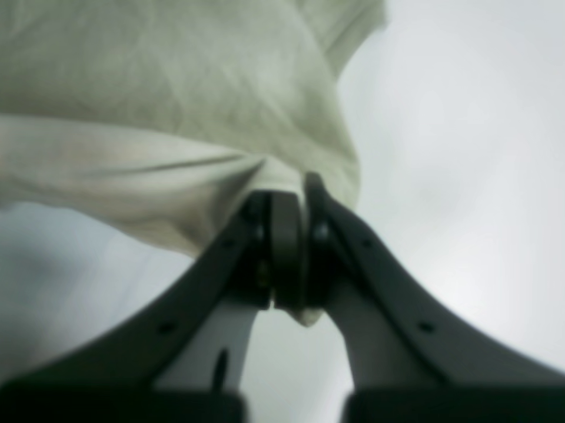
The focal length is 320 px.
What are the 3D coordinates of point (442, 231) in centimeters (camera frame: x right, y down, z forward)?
(11.7, 1.4, 23.0)

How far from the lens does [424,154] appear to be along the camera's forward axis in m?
0.23

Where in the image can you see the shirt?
(128, 88)

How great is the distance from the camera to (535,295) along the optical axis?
22.1 centimetres

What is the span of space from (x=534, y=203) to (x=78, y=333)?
0.35 meters

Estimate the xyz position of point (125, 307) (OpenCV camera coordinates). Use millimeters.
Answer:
(-113, 70, 240)

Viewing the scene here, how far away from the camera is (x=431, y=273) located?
22.8 centimetres

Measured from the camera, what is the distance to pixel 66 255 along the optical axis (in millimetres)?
243

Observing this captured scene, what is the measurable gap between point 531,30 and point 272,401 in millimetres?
347

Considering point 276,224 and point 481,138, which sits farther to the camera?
point 481,138

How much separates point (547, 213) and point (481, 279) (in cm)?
6.9

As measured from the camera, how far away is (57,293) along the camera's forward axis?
24.3 centimetres

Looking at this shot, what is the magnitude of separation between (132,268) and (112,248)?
2.0 centimetres

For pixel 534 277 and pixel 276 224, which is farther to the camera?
pixel 534 277

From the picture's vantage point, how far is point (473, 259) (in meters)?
0.23

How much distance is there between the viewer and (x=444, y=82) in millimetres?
239

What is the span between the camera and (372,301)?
6.6 centimetres
